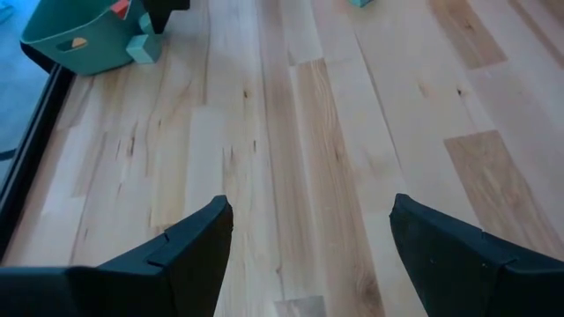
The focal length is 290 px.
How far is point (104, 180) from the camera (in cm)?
33.9
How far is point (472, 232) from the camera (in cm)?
7.4
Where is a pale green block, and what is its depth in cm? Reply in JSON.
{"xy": [144, 47], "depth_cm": 41.1}
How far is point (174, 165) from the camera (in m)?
0.327
